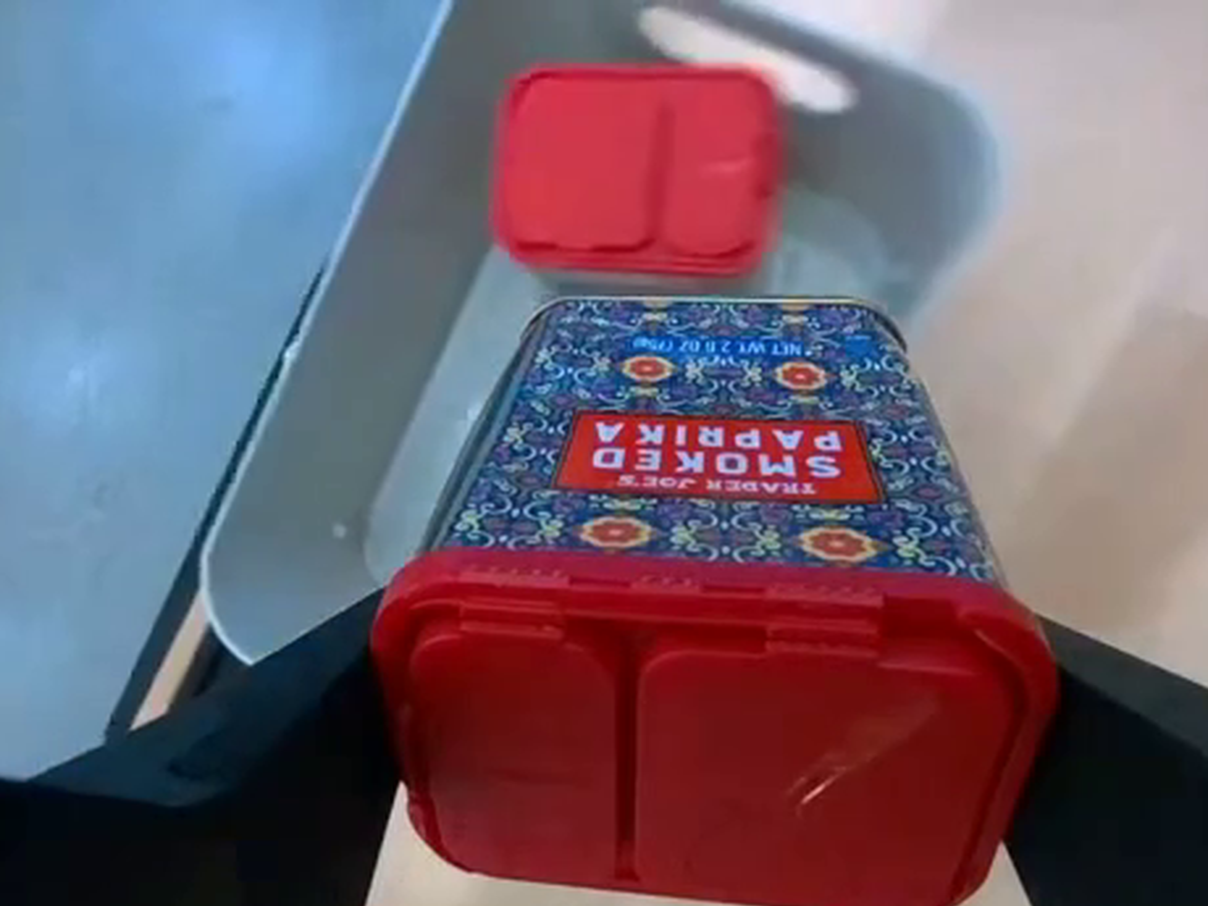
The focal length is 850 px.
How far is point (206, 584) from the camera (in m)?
0.210
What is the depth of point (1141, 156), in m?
0.254
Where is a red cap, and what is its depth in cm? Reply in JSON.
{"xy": [739, 733], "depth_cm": 8.5}
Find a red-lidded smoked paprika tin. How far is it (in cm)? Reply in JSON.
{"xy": [715, 657], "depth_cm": 8.0}
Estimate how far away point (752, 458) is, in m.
0.100
